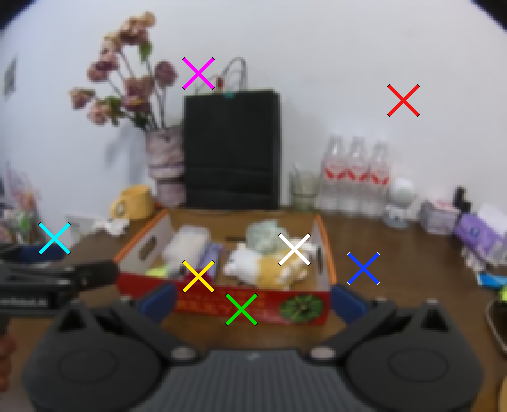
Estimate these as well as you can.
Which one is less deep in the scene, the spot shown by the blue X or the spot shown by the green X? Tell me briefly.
The spot shown by the green X, by the look of it.
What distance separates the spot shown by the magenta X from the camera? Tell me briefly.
That's 58.5 centimeters.
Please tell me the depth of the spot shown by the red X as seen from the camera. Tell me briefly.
About 47.5 centimeters.
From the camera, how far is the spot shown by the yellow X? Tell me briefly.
Somewhere near 33.3 centimeters.
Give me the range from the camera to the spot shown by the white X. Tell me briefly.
Depth: 38.6 centimeters.
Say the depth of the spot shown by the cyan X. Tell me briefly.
Roughly 125.6 centimeters.
